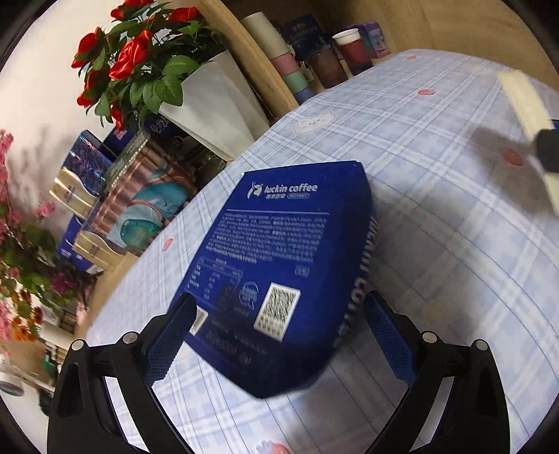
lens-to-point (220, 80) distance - 277 millimetres
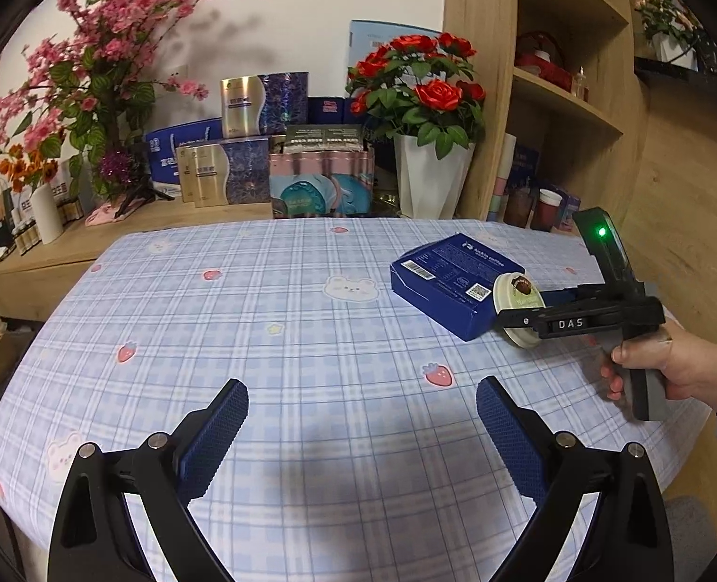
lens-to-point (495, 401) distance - 92 millimetres
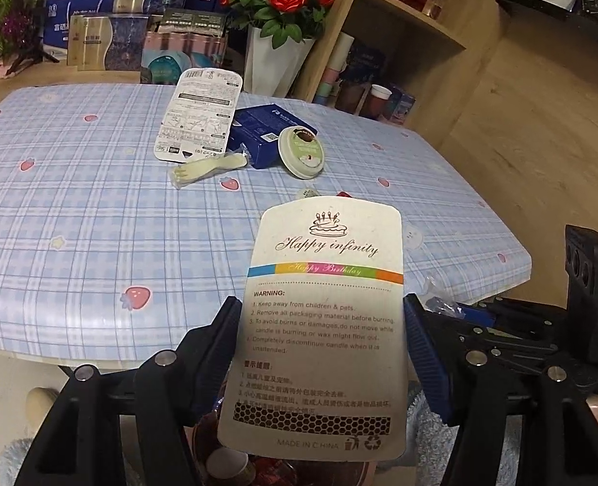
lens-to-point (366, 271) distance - 115 millimetres
